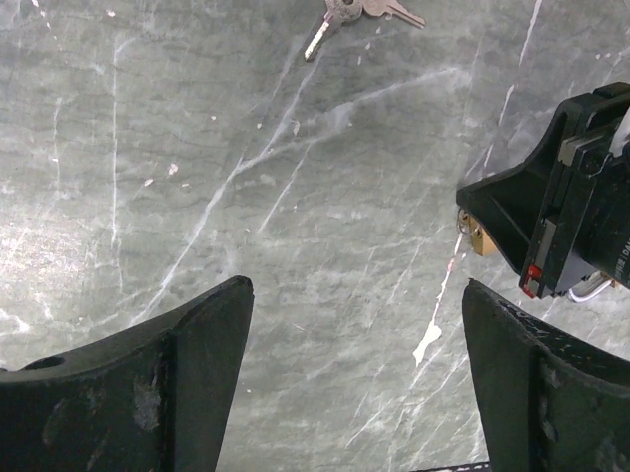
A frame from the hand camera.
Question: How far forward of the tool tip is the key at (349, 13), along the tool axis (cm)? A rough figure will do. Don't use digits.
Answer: sixteen centimetres

